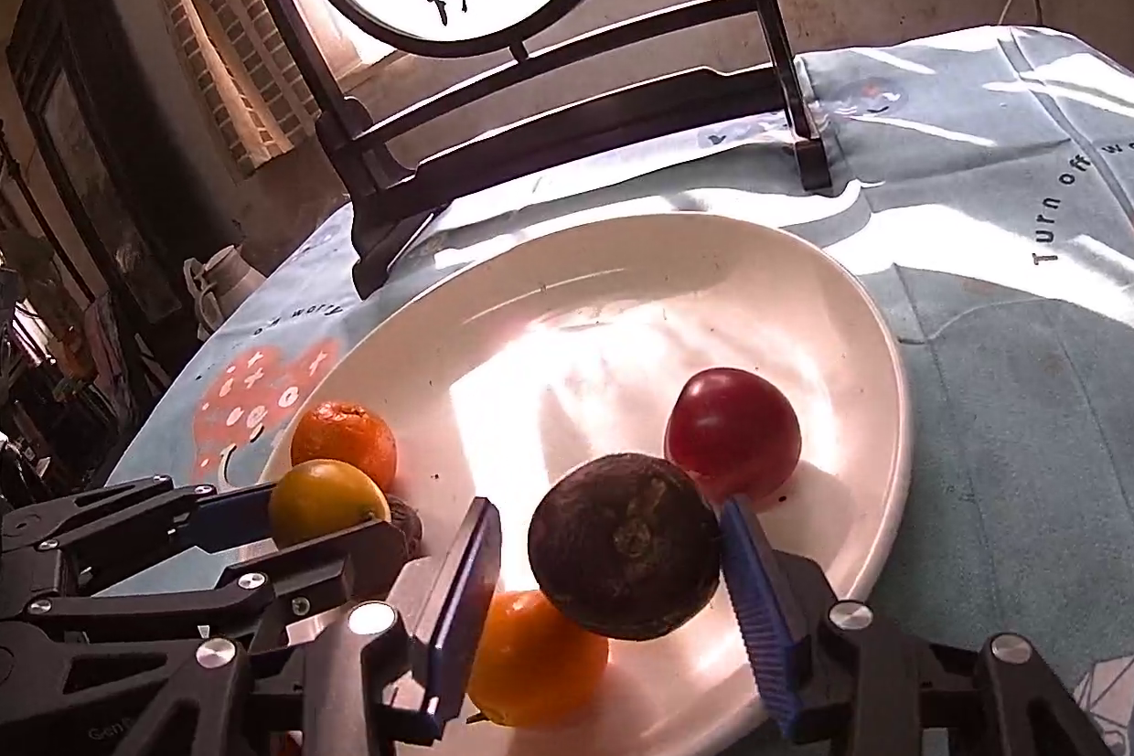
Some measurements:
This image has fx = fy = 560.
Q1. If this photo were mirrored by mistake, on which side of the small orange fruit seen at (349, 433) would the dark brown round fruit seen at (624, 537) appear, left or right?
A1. left

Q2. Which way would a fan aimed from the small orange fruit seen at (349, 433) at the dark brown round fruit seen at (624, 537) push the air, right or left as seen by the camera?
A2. right

